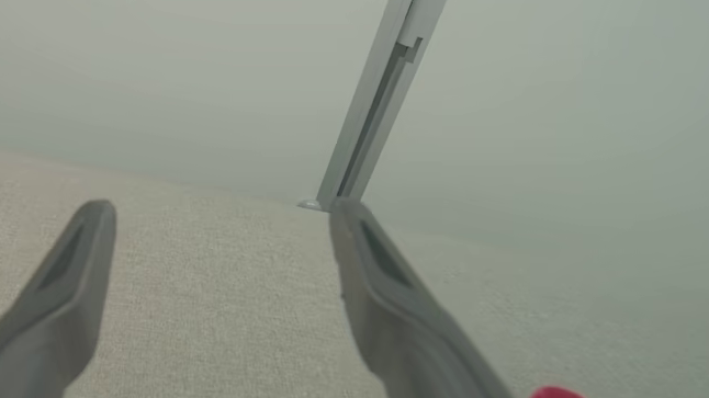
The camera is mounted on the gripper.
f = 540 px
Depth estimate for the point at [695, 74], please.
About 33.3 in.
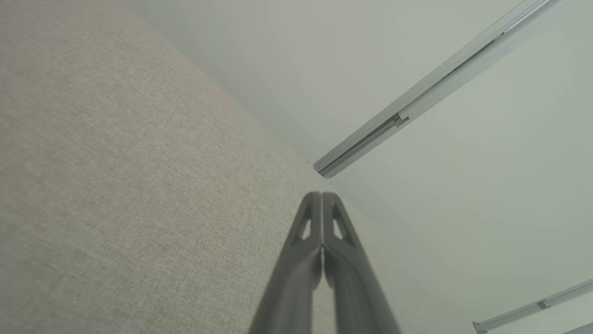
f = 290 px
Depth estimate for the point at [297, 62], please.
About 24.8 in.
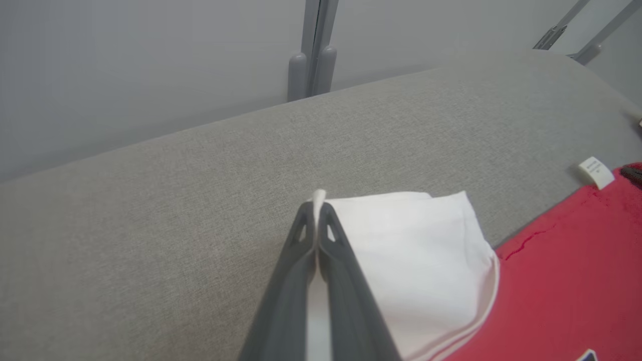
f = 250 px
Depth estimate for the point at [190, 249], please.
About 6.6 in.
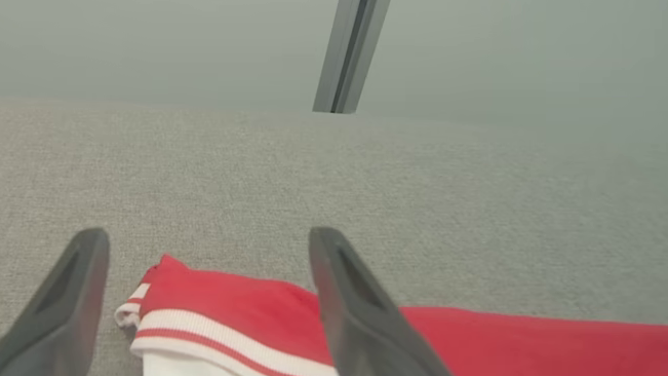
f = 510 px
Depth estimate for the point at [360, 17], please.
About 27.9 in.
